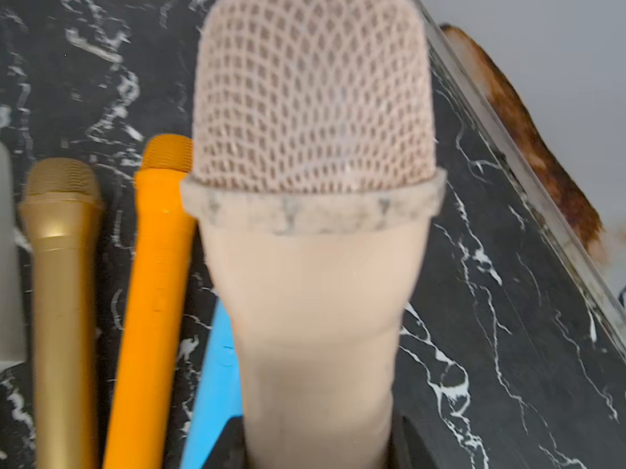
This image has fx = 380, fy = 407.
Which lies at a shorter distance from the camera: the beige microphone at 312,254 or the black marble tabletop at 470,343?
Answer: beige microphone
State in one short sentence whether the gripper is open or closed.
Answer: The gripper is closed around the lower part of the pale microphone.
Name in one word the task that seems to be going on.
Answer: picking
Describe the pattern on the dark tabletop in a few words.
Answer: white marble-like veins
